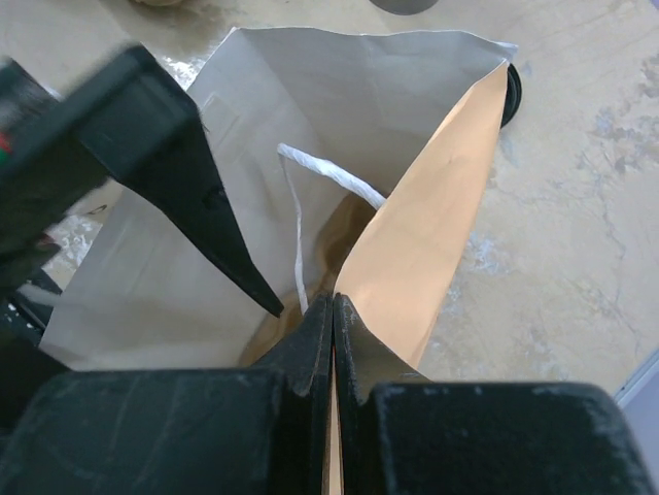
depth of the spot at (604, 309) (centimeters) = 45.4
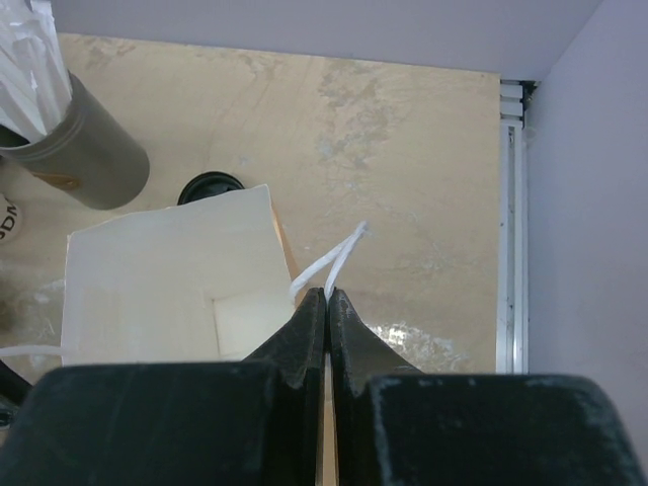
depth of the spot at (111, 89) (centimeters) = 56.2
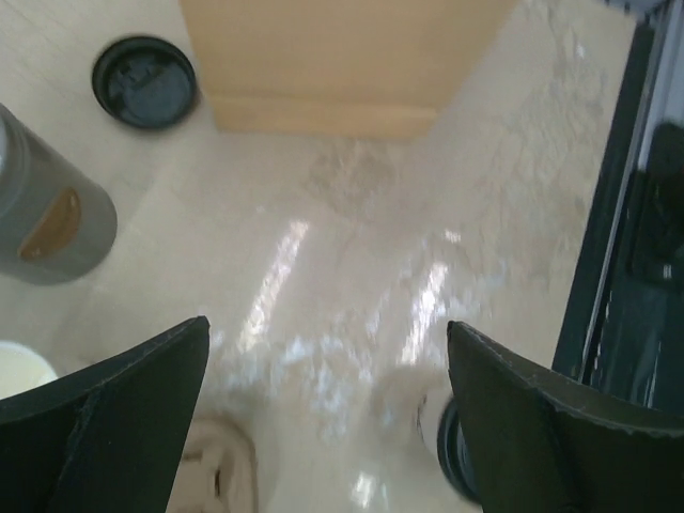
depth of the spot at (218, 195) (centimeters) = 39.9
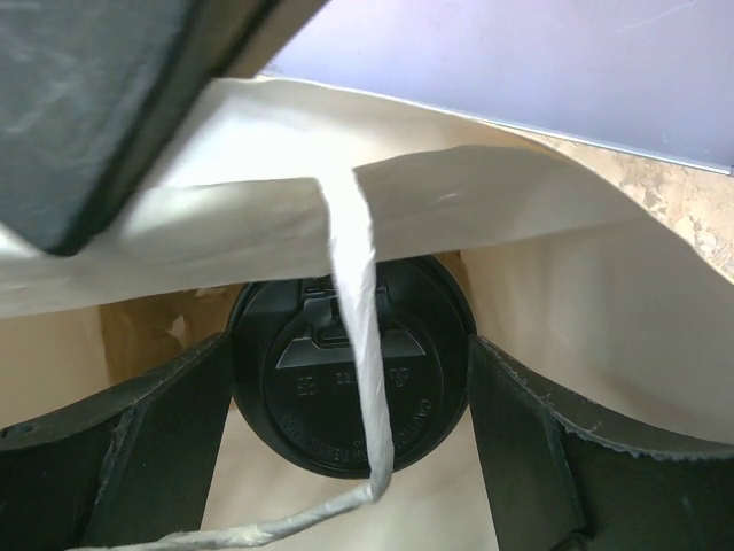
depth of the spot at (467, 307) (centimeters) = 14.5
